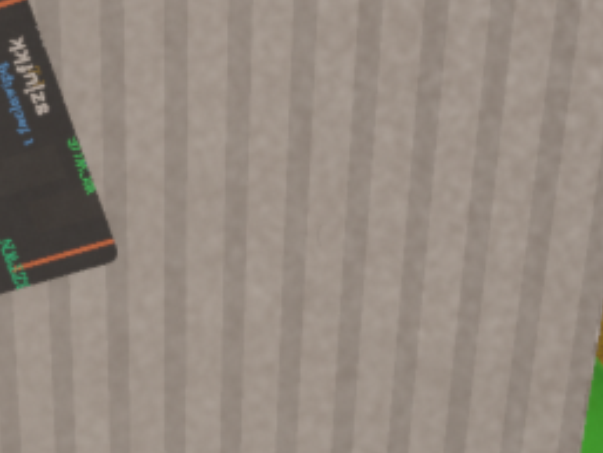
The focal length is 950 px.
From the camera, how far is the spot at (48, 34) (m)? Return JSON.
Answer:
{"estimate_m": 0.236}
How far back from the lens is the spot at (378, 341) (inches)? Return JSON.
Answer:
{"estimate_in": 11.0}
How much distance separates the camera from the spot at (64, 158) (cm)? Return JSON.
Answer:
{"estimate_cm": 24.8}
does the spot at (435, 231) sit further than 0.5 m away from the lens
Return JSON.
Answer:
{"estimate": false}
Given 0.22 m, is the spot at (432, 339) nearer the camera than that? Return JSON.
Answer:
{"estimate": false}
